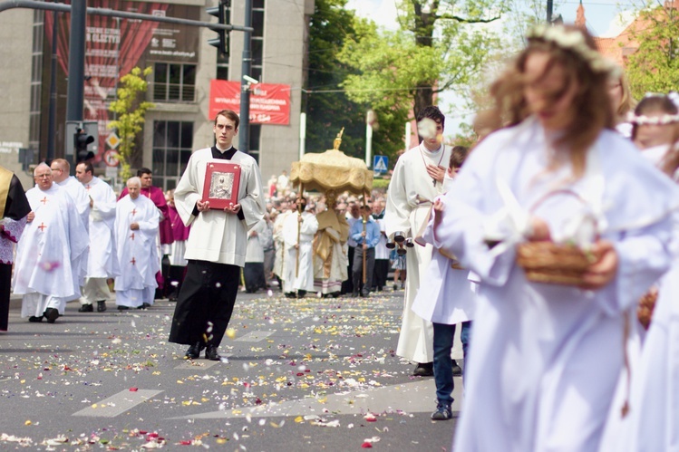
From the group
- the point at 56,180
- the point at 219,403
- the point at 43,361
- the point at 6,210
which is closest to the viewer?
the point at 219,403

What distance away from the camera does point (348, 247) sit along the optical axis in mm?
26219

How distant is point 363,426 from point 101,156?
2036 inches

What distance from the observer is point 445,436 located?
6.93 meters

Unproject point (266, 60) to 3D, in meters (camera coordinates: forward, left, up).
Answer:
(60.88, 3.76, 8.60)

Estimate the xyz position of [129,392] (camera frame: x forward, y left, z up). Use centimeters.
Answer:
(870, 156, -124)

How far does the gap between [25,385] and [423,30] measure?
31115 millimetres

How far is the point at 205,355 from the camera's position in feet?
36.1

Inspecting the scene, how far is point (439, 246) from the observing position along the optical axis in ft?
24.7

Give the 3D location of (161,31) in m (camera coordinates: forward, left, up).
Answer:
(58.28, 8.82, 9.67)

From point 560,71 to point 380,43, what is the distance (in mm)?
36405

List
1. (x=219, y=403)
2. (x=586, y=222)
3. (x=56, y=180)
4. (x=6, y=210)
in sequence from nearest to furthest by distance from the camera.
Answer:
(x=586, y=222), (x=219, y=403), (x=6, y=210), (x=56, y=180)

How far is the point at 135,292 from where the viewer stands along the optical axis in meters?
19.5

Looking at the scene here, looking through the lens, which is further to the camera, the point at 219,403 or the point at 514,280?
the point at 219,403

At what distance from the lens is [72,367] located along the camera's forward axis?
1038cm

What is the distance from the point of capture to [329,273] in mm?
25031

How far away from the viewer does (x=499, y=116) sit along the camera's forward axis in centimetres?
402

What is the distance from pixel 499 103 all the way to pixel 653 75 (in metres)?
25.8

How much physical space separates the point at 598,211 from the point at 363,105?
2237 inches

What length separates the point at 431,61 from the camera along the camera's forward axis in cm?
3803

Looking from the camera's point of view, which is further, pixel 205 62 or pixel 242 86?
pixel 205 62

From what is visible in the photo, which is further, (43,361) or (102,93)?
(102,93)

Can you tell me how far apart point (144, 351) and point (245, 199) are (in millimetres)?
1939
